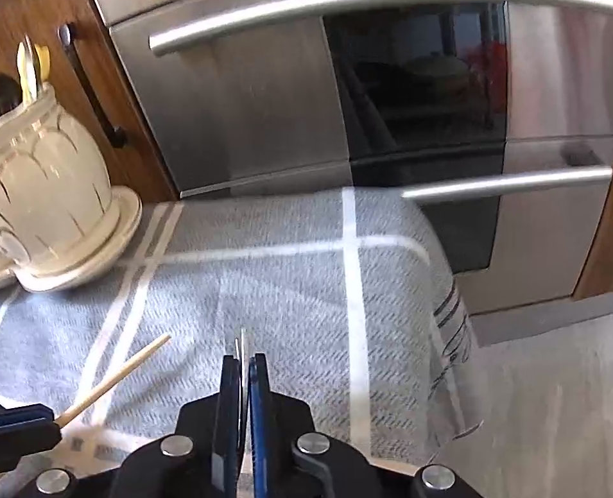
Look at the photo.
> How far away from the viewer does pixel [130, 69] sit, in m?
It's about 0.340 m away.
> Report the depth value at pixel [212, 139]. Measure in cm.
Its depth is about 40.5 cm.
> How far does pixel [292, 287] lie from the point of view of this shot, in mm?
Maybe 191 mm.
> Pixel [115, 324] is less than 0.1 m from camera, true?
No.
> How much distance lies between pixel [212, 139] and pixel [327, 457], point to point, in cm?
Straight line: 38.3 cm.
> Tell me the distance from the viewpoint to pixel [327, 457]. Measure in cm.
Around 7.4 cm.
